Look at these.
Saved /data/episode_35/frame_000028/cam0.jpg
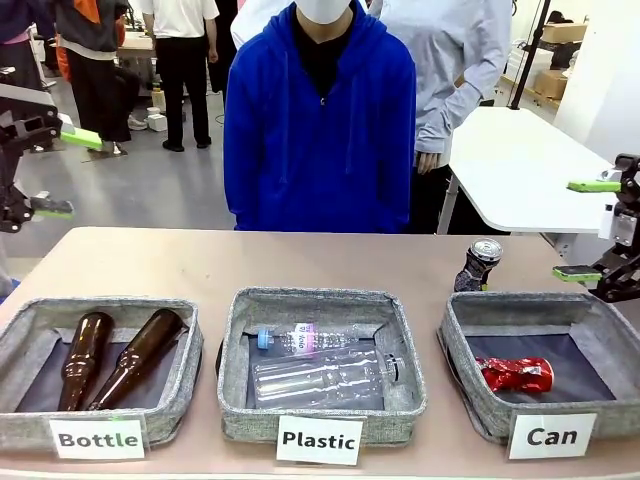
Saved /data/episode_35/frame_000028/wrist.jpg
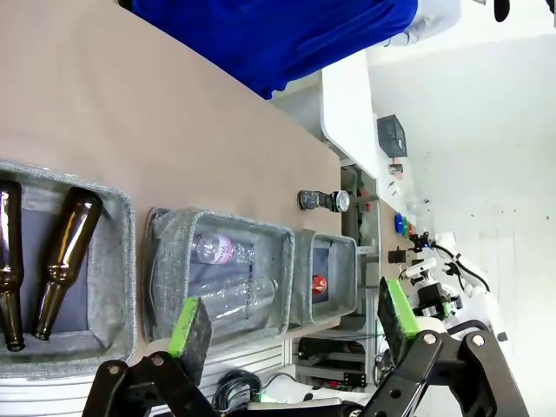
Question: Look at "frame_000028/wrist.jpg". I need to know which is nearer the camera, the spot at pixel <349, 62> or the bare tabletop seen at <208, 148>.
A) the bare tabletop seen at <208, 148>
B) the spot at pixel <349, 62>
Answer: A

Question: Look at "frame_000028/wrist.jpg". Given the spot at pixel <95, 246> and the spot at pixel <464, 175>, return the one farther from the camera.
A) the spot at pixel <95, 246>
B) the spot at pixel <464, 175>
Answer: B

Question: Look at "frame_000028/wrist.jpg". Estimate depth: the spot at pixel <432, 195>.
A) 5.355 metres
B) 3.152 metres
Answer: B

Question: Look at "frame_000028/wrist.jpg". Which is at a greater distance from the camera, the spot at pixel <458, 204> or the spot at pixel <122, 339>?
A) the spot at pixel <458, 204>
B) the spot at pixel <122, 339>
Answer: A

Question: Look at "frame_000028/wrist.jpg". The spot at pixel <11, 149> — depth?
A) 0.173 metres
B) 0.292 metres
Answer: B

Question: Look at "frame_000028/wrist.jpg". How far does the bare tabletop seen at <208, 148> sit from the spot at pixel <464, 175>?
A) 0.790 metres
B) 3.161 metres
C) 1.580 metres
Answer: B

